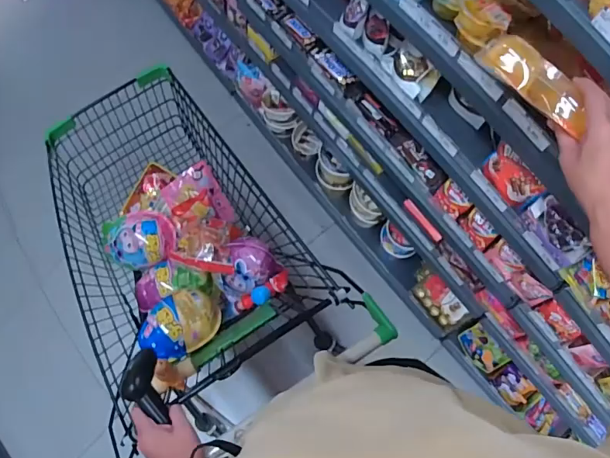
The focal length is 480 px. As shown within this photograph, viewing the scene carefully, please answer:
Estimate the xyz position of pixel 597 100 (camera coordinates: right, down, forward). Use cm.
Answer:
(31.0, -15.6, 44.5)

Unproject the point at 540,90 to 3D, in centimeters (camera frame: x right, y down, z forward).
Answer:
(27.3, -17.8, 51.4)

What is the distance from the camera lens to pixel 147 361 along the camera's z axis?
0.700 m

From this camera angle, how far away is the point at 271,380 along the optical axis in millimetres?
1528

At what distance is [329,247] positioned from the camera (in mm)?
1815

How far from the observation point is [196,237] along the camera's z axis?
43.55 inches

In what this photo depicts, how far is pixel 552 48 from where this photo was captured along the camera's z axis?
726 mm

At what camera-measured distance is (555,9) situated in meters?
0.514

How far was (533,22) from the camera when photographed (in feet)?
2.423

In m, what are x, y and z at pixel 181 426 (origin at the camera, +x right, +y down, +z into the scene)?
(-0.197, 0.272, 0.645)

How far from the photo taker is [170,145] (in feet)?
4.491

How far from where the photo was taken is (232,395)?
153.7cm
